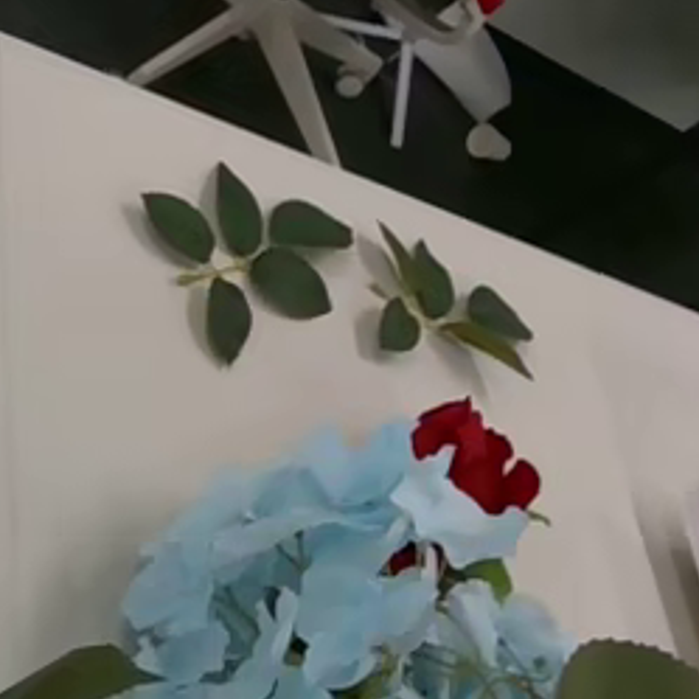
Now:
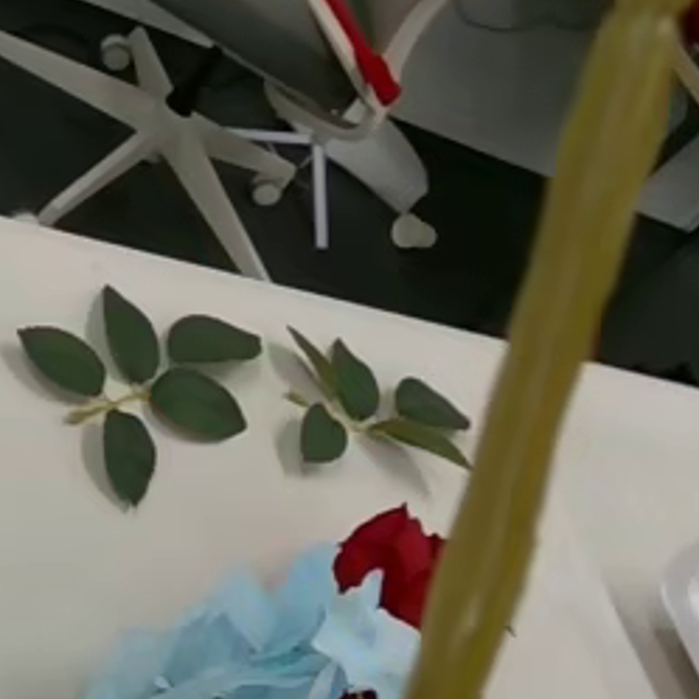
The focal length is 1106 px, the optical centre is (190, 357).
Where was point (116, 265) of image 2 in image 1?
[230, 143]
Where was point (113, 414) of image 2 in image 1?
[217, 281]
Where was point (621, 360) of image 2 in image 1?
[679, 297]
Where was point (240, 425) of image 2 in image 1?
[326, 307]
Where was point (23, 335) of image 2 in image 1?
[146, 199]
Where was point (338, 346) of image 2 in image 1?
[420, 247]
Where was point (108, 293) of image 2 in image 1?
[221, 169]
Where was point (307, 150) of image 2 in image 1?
[396, 46]
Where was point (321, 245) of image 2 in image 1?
[395, 144]
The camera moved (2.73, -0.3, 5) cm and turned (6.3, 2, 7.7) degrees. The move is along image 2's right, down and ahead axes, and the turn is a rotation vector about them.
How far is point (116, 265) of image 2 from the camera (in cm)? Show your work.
Same point in image 1: (230, 143)
Lens distortion: small
Corrected for the turn = (230, 143) rotated by (-6.3, -2, -7.7) degrees = (171, 266)
Shift in x = 171 - 116 = 55 px
Pixels from centre = 171 - 190 = -19 px
Depth = (focal length * move right - pixels from centre * move ahead) / shift = (1106 * 2.73 - (-19) * 5) / 55 = (3019.38 - (-95)) / 55 = 3114.38 / 55 = 56.6 cm
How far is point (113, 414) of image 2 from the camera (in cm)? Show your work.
Same point in image 1: (217, 281)
Lens distortion: small
Corrected for the turn = (217, 281) rotated by (-6.3, -2, -7.7) degrees = (176, 402)
Shift in x = 176 - 113 = 63 px
Pixels from centre = 176 - 190 = -14 px
Depth = (focal length * move right - pixels from centre * move ahead) / shift = (1106 * 2.73 - (-14) * 5) / 63 = (3019.38 - (-70)) / 63 = 3089.38 / 63 = 49.0 cm
